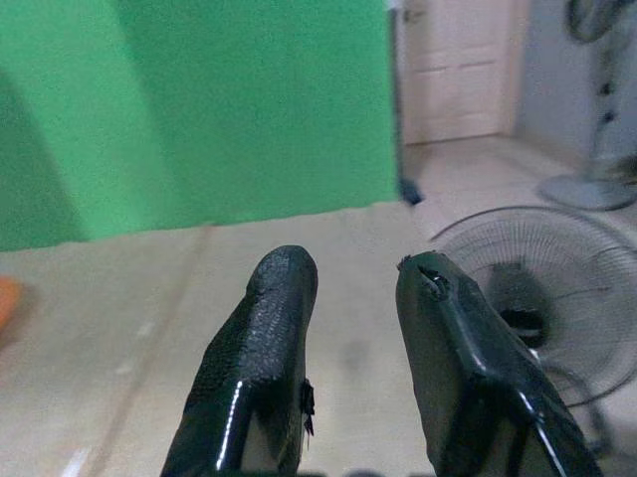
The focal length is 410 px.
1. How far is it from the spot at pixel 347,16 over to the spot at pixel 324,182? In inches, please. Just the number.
6.2
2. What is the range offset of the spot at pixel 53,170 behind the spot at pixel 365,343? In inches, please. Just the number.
6.4
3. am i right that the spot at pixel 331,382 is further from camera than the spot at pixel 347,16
No.
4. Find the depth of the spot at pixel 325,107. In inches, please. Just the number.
15.5
